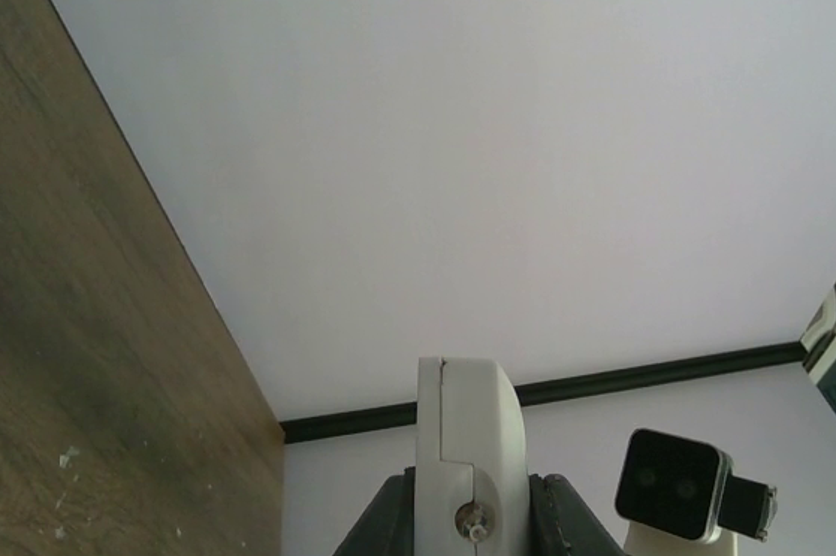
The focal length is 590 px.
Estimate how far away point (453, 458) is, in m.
0.082
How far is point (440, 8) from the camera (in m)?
0.531
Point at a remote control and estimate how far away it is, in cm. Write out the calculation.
Pixel: (464, 441)
Endpoints: (415, 503), (528, 503)
Apparent span = 528 − 415 = 113 px
Real span ≈ 1.6 cm
Distance = focal length × real span ÷ apparent span = 590 × 1.6 ÷ 113 = 8.4 cm
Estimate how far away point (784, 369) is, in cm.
107.9
